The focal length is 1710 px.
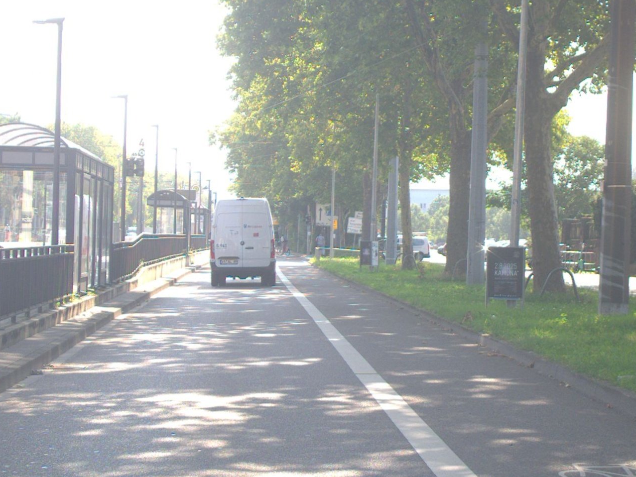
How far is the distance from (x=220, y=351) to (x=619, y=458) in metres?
10.2

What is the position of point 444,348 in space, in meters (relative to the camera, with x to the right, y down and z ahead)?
(1.59, 1.38, 21.58)

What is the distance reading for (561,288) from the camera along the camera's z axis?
117ft

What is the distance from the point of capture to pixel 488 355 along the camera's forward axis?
67.7 ft

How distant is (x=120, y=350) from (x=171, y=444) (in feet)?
31.0

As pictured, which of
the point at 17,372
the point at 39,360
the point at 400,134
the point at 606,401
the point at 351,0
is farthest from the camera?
the point at 400,134

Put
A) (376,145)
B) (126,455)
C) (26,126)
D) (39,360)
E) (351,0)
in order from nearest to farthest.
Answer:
1. (126,455)
2. (39,360)
3. (26,126)
4. (351,0)
5. (376,145)

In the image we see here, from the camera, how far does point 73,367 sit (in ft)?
62.2

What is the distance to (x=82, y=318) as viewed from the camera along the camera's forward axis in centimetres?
2588

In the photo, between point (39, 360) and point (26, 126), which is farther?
point (26, 126)

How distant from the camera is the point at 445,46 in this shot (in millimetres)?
50800

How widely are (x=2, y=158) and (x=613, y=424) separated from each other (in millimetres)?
17516

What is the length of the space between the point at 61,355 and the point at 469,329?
811 cm

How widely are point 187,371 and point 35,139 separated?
17102 mm

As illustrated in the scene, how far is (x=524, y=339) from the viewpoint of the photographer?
21625 mm

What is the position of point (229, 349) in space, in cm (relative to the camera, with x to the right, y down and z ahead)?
(-111, 139, 2145)

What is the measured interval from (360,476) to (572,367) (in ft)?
25.0

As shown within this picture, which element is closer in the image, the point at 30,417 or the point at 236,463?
the point at 236,463

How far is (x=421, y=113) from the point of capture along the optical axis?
6811cm

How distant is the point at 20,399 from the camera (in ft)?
49.5

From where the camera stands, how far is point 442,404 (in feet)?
48.6

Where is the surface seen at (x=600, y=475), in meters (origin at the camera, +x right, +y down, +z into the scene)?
(1.75, 1.46, 10.64)

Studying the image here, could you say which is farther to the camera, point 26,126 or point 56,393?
point 26,126
